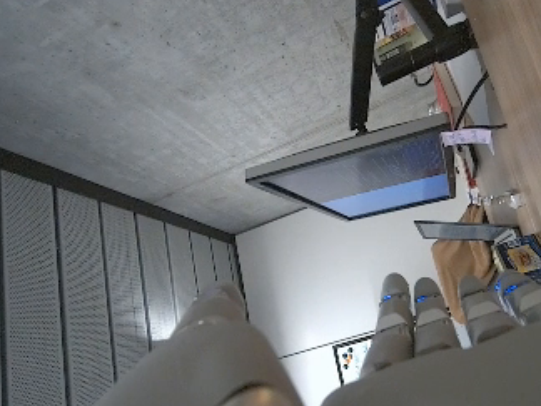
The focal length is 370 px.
pixel (306, 239) depth value: 8 ft
pixel (111, 249) distance from viewpoint: 6 ft
measured depth of pixel (70, 304): 5 ft
pixel (22, 49) observed depth: 4 ft
pixel (264, 233)-pixel (513, 213) closer to camera: pixel (513, 213)
viewer distance to pixel (256, 27): 4 ft
